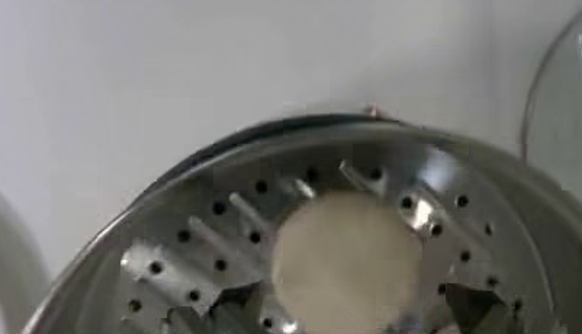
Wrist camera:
Which has the lower depth value, the surface at [2, 73] or the surface at [460, 183]?

the surface at [460, 183]

Which has the lower depth value, the surface at [560, 38] or the surface at [288, 273]?

the surface at [288, 273]

Which has the lower depth value, the surface at [507, 196] or the surface at [137, 111]?

the surface at [507, 196]

Roughly how far is the surface at [137, 111] from the surface at [2, 73] in the actual scene?

about 9.8 centimetres

Judging from the image, how far is the surface at [288, 273] from the surface at [560, 38]?

about 34.1 centimetres

Distance between the surface at [460, 183] and the surface at [302, 51] please

about 18.7 centimetres

Camera-to-surface at [302, 51] range?

about 39.1 centimetres

